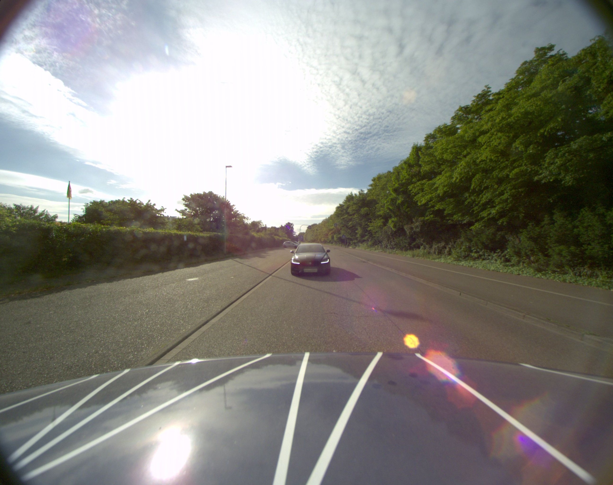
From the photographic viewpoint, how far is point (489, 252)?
12.5 m

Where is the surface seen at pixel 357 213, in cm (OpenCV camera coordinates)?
(981, -615, 4237)

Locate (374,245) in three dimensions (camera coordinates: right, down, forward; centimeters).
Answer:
(1120, 4, 3621)

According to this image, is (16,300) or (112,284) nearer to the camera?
(16,300)

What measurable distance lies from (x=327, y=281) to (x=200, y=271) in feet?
23.3

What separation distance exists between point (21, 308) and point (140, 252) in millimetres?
6762

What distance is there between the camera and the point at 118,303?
5574 mm

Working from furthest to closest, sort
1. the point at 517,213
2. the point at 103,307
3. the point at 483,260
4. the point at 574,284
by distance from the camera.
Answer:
the point at 483,260 > the point at 517,213 > the point at 574,284 > the point at 103,307

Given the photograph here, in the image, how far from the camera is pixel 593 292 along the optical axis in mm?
6343

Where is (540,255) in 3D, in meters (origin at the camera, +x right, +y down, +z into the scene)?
(9.63, 0.44, 8.90)

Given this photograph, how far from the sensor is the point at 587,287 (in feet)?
22.8

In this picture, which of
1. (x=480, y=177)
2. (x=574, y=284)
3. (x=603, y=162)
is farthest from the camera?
(x=480, y=177)

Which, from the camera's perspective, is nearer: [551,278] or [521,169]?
[551,278]

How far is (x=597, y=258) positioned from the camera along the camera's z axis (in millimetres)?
7270

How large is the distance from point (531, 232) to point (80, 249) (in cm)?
1857

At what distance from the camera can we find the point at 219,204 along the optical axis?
35.3 m

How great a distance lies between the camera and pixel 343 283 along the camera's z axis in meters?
8.30

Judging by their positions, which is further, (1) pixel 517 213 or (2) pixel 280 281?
(1) pixel 517 213

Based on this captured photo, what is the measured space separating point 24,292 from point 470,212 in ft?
67.4

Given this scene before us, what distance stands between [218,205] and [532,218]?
117 feet

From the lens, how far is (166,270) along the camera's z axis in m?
10.8

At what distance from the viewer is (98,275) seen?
858cm

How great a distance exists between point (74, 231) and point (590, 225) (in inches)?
756
